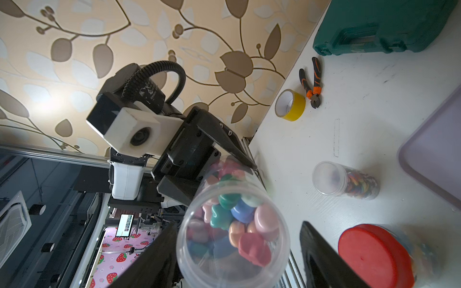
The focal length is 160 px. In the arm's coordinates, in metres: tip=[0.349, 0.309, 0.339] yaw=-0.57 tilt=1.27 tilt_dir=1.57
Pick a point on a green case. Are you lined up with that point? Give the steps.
Green case: at (381, 25)
Going straight down, the gripper lands at: (429, 232)
Gap right in the image ~ 0.075 m (measured in the arm's xy plane; from this camera angle, the point appears left of the landing spot)
Gap up in the image ~ 0.326 m
Image right, in the arm's axes = (cos(yaw), sin(yaw)) = (cos(-0.57), sin(-0.57)) = (0.842, -0.540)
Image up, in the arm's axes = (-sin(yaw), cos(yaw)) = (0.540, 0.842)
Move = gap right * image right + gap up * image up = 0.075 * (0.842, -0.540) + 0.326 * (0.540, 0.842) = (0.239, 0.234) m
Target = tip + move = (0.349, 0.309) + (0.239, 0.234) = (0.588, 0.543) m
Length of the move = sqrt(0.239**2 + 0.234**2) = 0.334 m
Lined up (within 0.02 m)? 0.334 >= 0.02, so no
